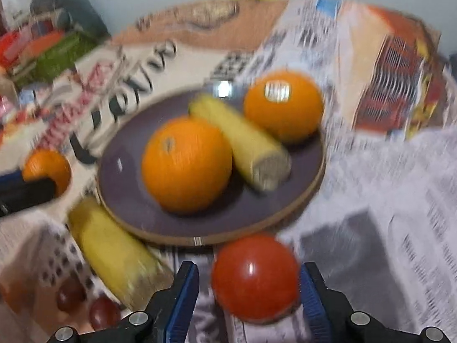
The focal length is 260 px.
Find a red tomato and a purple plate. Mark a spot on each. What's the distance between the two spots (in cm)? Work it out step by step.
Red tomato: pixel (255, 272), depth ≈ 11.2 cm
Purple plate: pixel (241, 211), depth ≈ 17.4 cm
Offset in the image plane ≈ 2.7 cm
Depth offset = 17.4 − 11.2 = 6.2 cm
Distance = √(offset in the image plane² + depth offset²) = √(2.7² + 6.2²) = 6.8 cm
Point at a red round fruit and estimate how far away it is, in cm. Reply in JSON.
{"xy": [104, 312], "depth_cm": 13.6}
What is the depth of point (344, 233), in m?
0.16
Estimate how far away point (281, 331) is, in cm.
13.7
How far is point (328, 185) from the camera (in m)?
0.19
